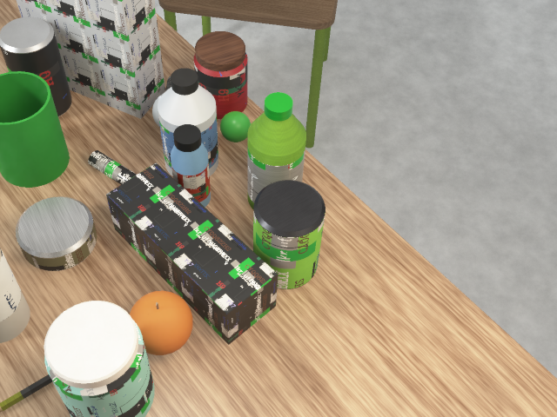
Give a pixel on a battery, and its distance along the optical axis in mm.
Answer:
(110, 167), 876 mm

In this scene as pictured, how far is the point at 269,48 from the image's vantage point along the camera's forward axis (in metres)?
2.35

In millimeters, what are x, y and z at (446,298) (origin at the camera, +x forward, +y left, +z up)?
(805, -187, -101)

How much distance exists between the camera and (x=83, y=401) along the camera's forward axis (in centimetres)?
62.4

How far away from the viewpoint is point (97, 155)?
884mm

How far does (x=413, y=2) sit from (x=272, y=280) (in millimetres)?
2019

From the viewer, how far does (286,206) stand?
0.74 meters

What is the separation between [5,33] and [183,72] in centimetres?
23.6

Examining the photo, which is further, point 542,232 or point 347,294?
point 542,232

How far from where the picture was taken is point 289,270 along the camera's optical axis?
2.521ft

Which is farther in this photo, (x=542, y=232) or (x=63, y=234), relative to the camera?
(x=542, y=232)

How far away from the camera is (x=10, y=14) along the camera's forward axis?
1.07 m

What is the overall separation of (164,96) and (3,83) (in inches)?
7.71

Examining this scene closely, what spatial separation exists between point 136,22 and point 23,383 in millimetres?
425

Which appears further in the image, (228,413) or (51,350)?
(228,413)

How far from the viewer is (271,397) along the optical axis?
0.73 meters

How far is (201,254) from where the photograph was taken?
2.450ft

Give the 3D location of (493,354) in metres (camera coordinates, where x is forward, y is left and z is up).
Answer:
(0.766, -0.229, -0.155)

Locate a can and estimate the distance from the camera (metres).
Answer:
(36, 56), 0.858 metres
